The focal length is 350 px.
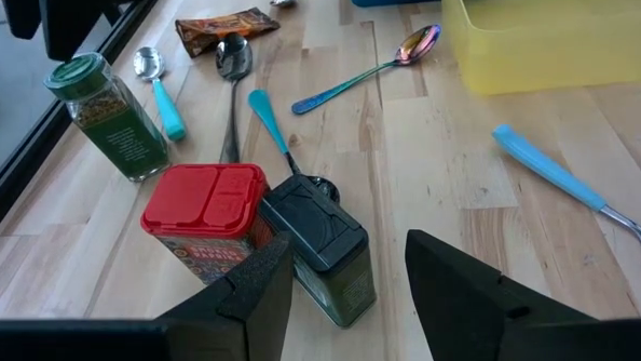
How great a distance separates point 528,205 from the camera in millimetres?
244

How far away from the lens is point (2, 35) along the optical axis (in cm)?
302.4

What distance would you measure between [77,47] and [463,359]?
0.276 metres

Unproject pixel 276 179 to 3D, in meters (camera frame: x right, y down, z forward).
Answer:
(-0.037, 0.000, 0.298)

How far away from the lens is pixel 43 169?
14.24 inches

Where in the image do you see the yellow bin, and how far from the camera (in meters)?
[553, 35], 0.263 meters

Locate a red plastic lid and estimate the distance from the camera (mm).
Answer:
(205, 195), 191 mm

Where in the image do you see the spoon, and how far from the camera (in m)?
[414,47], 0.360 m

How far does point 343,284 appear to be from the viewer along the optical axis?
0.168 meters

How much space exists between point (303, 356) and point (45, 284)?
0.217 metres

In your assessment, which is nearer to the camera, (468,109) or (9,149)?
(468,109)

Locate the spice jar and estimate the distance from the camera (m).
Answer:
[108, 119], 0.273 m

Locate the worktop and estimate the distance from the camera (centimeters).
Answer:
(423,148), 29.2 centimeters

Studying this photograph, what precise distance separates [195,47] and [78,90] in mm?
215

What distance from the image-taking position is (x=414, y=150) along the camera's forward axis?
11.51 inches

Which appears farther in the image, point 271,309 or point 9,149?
point 9,149

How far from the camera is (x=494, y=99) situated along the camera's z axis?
0.313 metres

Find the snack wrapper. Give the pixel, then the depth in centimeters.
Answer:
(226, 30), 44.2 centimeters

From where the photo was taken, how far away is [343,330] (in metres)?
0.213

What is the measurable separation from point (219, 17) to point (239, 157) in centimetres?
25.9

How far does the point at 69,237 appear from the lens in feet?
0.975

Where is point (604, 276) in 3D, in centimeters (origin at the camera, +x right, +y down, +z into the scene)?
(17.0, 5.7, 20.7)

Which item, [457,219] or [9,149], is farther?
[9,149]
